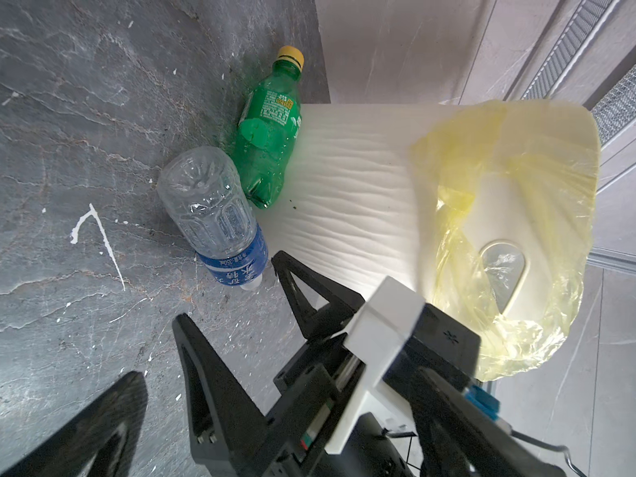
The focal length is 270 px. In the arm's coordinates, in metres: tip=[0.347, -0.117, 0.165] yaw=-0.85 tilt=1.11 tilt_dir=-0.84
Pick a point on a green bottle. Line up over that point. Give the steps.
Green bottle: at (268, 139)
Going straight down, the gripper lands at: (31, 270)
Offset right in the picture ≈ 0.182 m
Offset up in the picture ≈ 0.045 m
Picture right, in the arm's axes = (cos(yaw), sin(yaw)) = (cos(-0.85), sin(-0.85)) = (0.660, -0.751)
Picture up, in the arm's axes = (-sin(yaw), cos(yaw)) = (0.751, 0.660)
Move = offset right * picture right + offset up * picture up = 0.182 * (0.660, -0.751) + 0.045 * (0.751, 0.660) = (0.154, -0.107) m
Target = tip + move = (0.347, -0.117) + (0.154, -0.107) = (0.501, -0.224) m
Length of the move = sqrt(0.154^2 + (-0.107)^2) = 0.188 m
Already lined up (within 0.02 m)? 0.188 >= 0.02, so no
